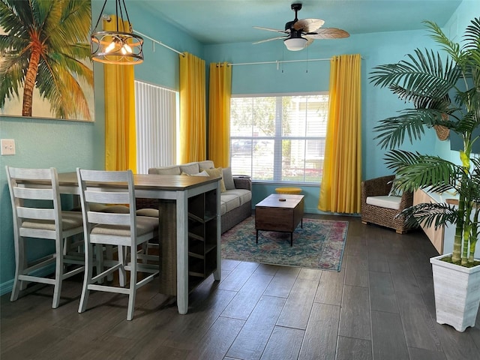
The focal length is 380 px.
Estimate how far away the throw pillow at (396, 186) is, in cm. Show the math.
Opposite edges: (396, 175), (396, 196)
Real size ~ 30.5 cm
Size in the image = 196 - 175 = 21 px
Depth = focal length * real size / size in the image = 380 * 30.5 / 21 = 551.9 cm
